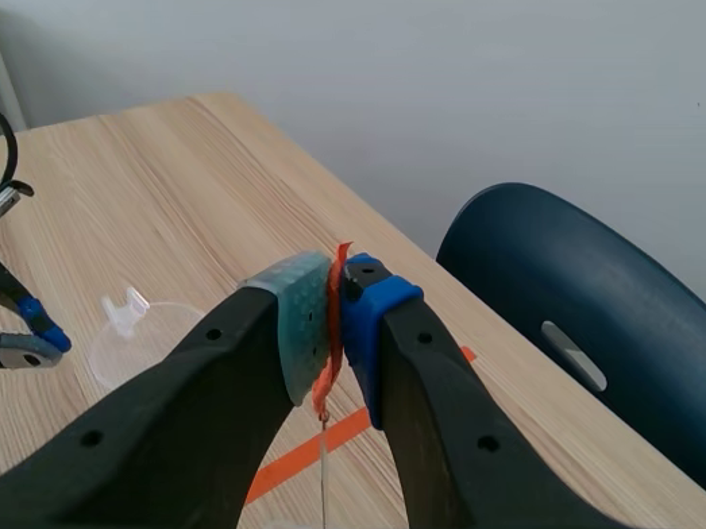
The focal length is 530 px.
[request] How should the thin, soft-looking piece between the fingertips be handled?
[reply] Pinch it gently, without yanking
[request] Judging from the image, how far is the spot at pixel (15, 30) from the point at pixel (145, 344)? Roughly is fine.
[reply] about 113 centimeters
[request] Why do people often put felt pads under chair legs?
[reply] The pads help keep the floor from getting scratched and make moving the chair quieter.
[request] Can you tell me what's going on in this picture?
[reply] A black gripper with teal and blue fingertips pinches a thin orange-red strip above a wooden table, with a dark blue chair nearby and part of another gripper at the left.
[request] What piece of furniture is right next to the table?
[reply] A dark blue chair
[request] How far from the camera would you say the point at pixel (145, 344) is? Roughly is fine.
[reply] about 55 centimeters
